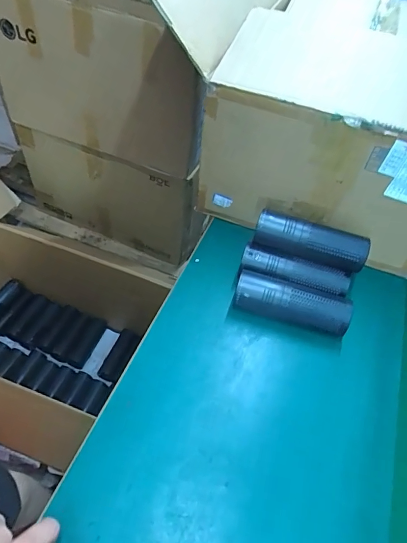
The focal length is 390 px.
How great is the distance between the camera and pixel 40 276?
1.191m

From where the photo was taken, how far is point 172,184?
3.879 feet

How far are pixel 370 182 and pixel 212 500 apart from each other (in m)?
0.457

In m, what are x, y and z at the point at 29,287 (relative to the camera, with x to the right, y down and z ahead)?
(-0.552, 0.052, 1.242)

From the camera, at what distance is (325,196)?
60.2 cm

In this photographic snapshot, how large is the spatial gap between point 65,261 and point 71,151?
1.237 feet

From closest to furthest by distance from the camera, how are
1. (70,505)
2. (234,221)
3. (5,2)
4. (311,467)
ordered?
1. (70,505)
2. (311,467)
3. (234,221)
4. (5,2)

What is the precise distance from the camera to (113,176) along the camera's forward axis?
1.255 metres

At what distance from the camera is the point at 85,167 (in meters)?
1.259

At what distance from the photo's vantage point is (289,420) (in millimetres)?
490

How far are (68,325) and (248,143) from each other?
0.923 metres

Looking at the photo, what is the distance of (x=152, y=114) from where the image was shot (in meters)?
1.015

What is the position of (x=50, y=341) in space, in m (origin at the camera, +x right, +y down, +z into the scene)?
(-0.487, 0.223, 1.248)

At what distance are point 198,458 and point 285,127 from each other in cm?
44.2

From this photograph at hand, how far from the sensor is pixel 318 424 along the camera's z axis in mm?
488

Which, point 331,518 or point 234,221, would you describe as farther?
point 234,221

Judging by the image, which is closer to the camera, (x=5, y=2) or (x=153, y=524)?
(x=153, y=524)

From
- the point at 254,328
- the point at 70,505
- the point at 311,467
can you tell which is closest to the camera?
the point at 70,505

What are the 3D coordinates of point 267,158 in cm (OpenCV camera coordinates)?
(9.6, -17.1, 59.4)

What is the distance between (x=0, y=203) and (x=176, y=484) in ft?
3.940

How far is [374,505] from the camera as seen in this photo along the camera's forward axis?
0.439 m

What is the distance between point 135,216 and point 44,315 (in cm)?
43.5
